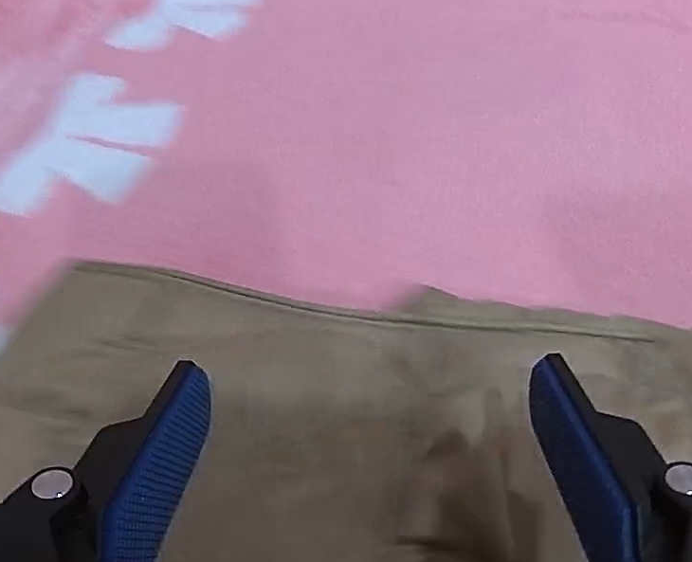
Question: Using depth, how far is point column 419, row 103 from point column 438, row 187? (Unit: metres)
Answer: Just about 0.063 metres.

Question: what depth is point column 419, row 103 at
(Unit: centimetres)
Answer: Roughly 30.1 centimetres.

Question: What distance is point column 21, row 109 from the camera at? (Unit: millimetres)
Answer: 319 millimetres or so.

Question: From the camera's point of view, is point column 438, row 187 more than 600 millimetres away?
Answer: Nope.

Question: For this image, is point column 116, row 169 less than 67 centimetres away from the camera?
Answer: Yep.

